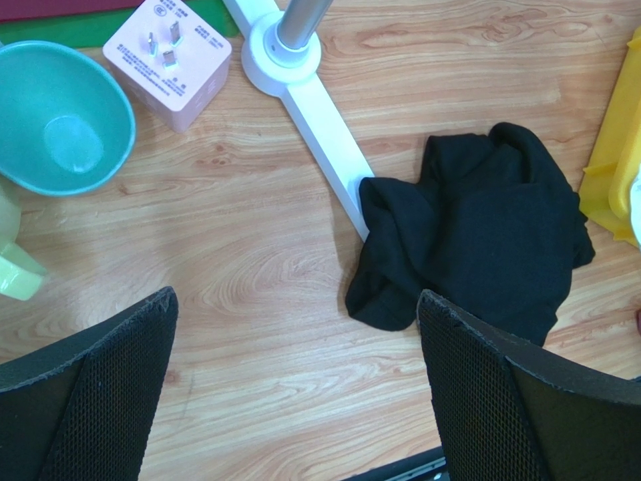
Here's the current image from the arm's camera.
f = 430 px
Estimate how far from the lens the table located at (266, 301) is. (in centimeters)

That's 34.0 centimeters.

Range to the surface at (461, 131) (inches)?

Roughly 15.9 inches.

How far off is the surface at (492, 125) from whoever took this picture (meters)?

Looks like 0.415 meters.

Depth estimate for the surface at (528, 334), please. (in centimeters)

35.6 centimeters or so.

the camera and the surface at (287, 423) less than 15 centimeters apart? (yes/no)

no

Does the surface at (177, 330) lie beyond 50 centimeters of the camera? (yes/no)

no

